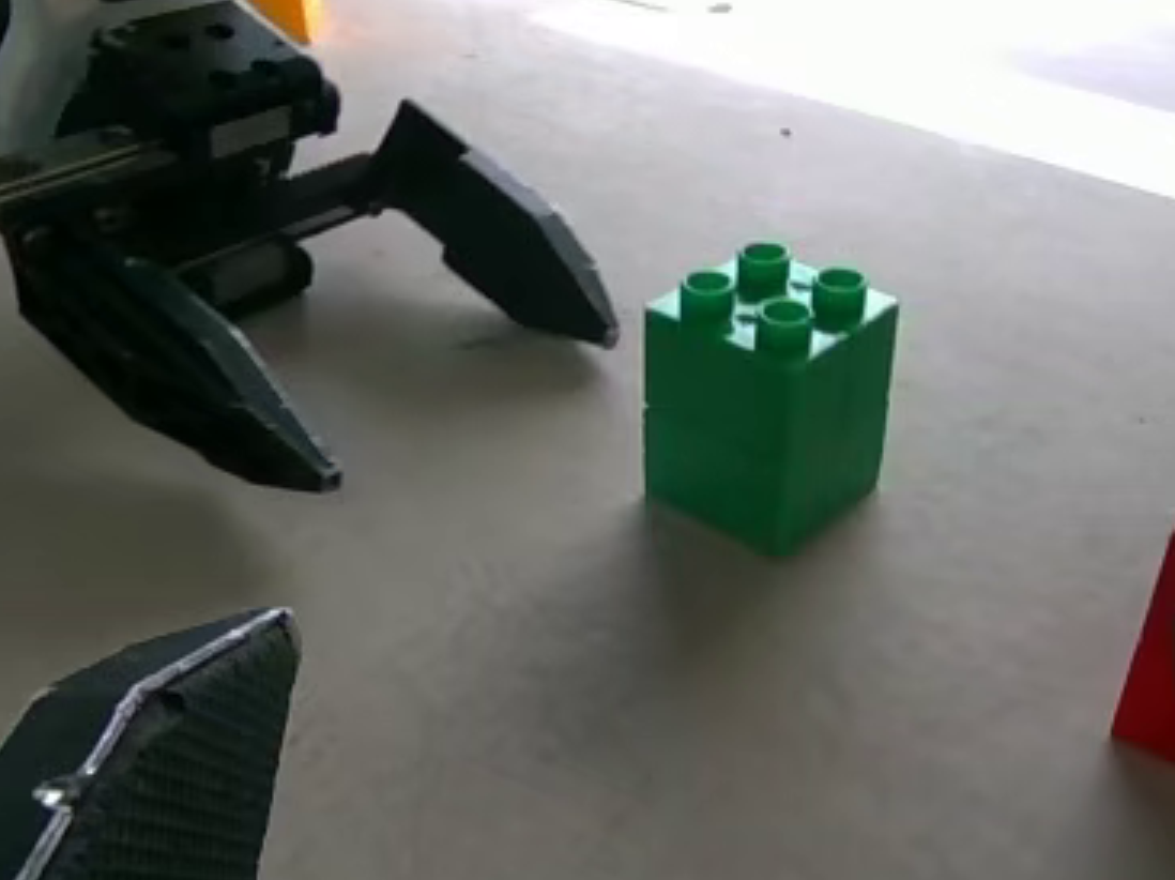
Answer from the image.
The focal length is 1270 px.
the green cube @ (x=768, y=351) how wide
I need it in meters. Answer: Approximately 0.042 meters
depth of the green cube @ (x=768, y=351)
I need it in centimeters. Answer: Approximately 20.2 centimeters
